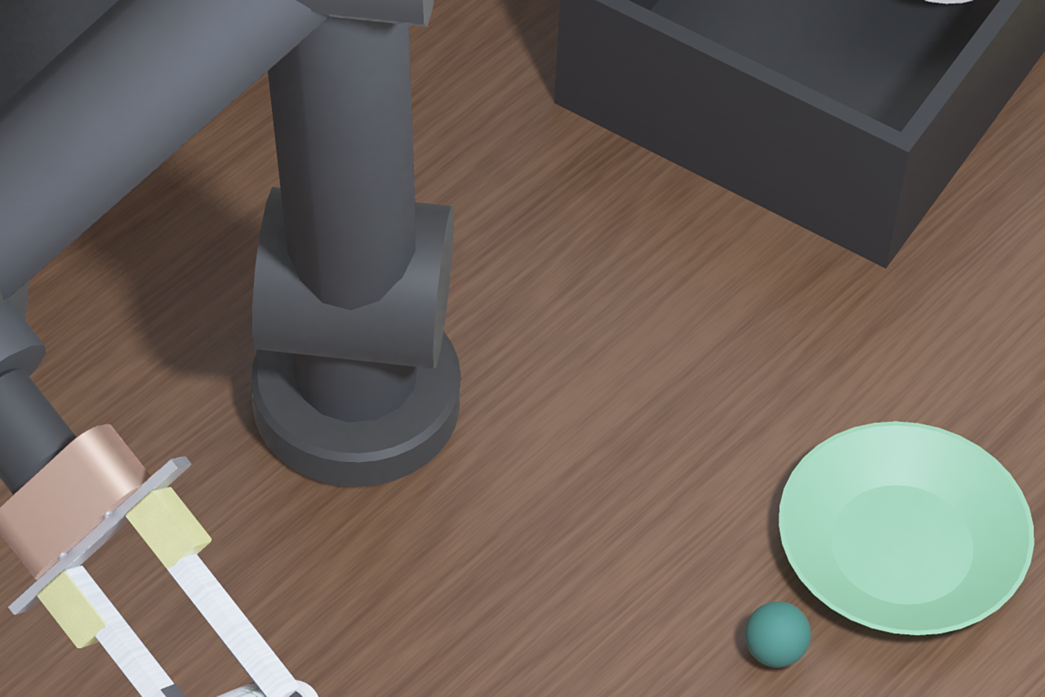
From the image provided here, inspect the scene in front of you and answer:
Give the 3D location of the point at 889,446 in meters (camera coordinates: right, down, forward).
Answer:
(0.232, 0.062, 2.072)

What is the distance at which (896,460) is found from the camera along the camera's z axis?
6.800 ft

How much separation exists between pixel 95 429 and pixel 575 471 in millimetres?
454

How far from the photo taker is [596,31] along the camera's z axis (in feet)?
7.136

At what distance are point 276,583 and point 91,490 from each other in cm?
34.2

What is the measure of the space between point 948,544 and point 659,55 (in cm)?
37.7

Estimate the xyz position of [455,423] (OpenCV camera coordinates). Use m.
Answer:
(-0.042, 0.047, 2.084)

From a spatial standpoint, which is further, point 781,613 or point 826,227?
point 826,227

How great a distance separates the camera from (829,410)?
6.918 feet

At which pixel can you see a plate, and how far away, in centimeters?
(906, 528), 205.1 centimeters

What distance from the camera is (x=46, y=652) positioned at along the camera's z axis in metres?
1.983

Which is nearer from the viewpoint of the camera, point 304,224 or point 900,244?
point 304,224

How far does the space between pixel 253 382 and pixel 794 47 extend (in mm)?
481

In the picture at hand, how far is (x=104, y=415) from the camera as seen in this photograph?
6.852ft

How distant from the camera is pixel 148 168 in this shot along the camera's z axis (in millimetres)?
1685

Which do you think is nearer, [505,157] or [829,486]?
[829,486]

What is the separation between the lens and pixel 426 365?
1978 millimetres

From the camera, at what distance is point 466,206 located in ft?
7.217
